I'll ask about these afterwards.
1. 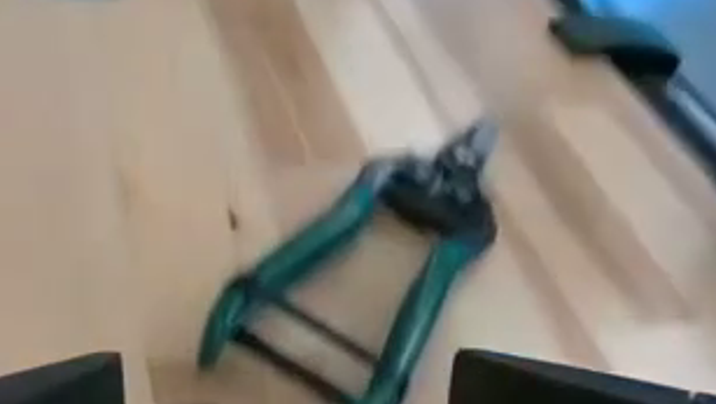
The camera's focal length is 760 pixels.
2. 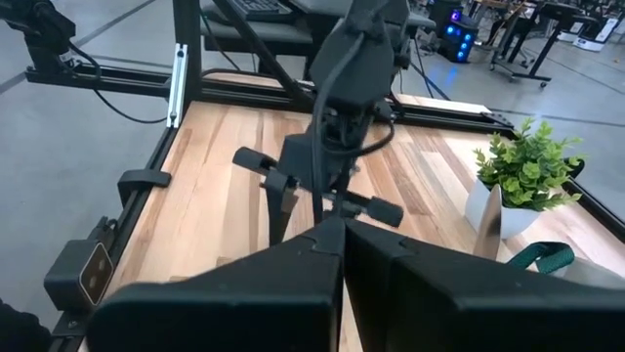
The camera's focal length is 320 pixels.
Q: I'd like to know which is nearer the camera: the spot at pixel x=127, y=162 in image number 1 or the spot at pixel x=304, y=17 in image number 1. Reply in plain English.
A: The spot at pixel x=127, y=162 in image number 1 is nearer the lens.
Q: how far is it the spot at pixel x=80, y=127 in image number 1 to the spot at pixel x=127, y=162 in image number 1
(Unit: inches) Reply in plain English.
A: Best guess: 0.9 in.
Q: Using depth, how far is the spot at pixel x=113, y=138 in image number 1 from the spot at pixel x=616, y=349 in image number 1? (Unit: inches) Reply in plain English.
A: Approximately 6.8 in.
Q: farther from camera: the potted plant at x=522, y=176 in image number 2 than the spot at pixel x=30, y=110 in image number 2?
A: No.
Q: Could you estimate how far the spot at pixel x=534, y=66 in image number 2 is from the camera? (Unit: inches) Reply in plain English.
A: Estimated at 184.0 in.
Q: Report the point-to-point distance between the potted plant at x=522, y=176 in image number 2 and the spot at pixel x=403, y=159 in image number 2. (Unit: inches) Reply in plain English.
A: Roughly 9.3 in in a straight line.
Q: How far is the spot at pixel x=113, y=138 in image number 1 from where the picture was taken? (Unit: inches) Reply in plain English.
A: Estimated at 9.6 in.
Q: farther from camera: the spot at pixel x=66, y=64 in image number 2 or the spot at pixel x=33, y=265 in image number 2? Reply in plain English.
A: The spot at pixel x=33, y=265 in image number 2, I'd say.
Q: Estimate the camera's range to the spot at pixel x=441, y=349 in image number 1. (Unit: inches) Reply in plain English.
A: Its depth is about 8.7 in.
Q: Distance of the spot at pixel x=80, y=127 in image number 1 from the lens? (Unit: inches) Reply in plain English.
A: 9.5 in or so.
